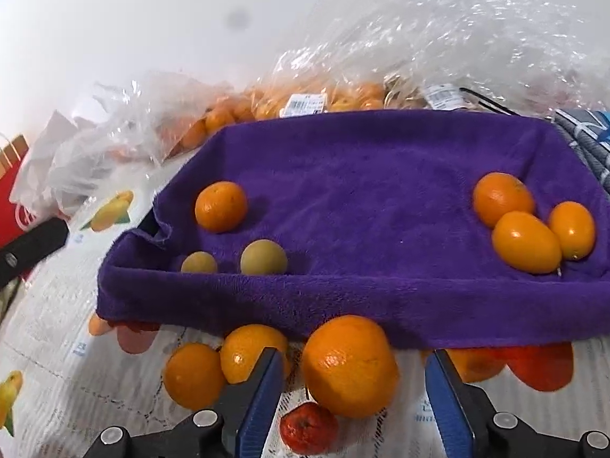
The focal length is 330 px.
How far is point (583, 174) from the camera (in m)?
0.19
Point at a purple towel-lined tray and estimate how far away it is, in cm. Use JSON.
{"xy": [374, 307], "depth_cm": 14.3}
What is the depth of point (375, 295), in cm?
14.0
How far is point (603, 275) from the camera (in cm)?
15.2
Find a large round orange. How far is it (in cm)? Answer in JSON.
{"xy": [349, 366], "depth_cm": 11.8}
